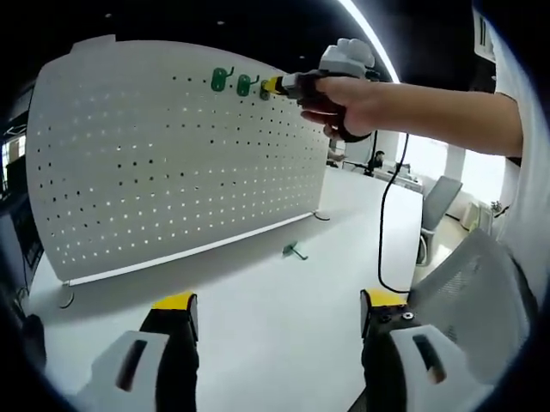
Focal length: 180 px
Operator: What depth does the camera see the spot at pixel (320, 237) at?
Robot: Approx. 44.8 cm
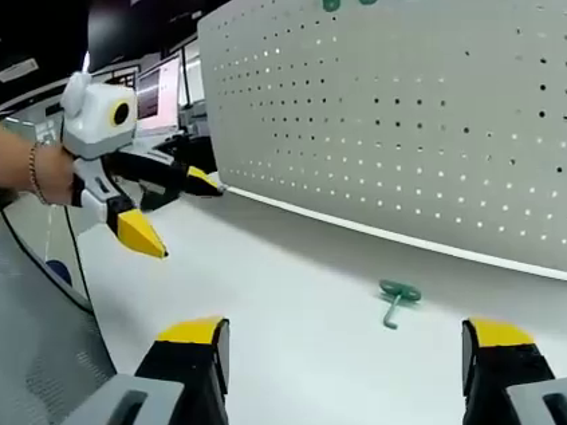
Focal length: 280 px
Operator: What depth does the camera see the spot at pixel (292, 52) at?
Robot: Approx. 34.4 cm
